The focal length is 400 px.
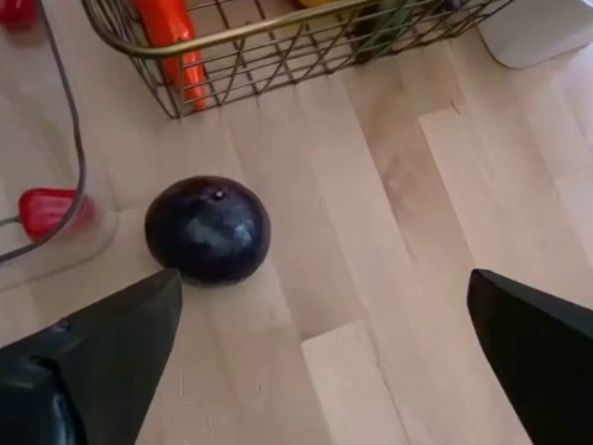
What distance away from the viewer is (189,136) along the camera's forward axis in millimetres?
268

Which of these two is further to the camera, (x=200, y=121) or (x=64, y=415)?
(x=200, y=121)

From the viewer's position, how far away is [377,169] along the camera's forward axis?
0.957ft

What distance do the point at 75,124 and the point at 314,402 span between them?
23.3 centimetres

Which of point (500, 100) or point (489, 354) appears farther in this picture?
point (500, 100)

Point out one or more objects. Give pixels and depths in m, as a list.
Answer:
- small red pepper (47, 210): 0.215 m
- purple eggplant (208, 231): 0.207 m

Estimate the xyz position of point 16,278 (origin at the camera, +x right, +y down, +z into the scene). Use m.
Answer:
(-0.164, 0.033, 0.230)

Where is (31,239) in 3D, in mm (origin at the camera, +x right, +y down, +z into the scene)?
(-146, 9, 217)

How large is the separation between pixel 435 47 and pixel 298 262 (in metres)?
0.209

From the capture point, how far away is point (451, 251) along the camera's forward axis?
0.290m

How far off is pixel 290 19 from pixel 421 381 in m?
0.231

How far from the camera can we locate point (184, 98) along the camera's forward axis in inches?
10.52

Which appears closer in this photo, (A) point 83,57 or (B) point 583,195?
(A) point 83,57

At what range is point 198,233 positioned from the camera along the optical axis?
0.206m

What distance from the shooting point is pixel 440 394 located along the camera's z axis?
26.6 cm

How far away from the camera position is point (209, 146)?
0.270m

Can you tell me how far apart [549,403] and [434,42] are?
0.309 meters

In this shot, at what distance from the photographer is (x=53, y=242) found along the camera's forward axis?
0.236m
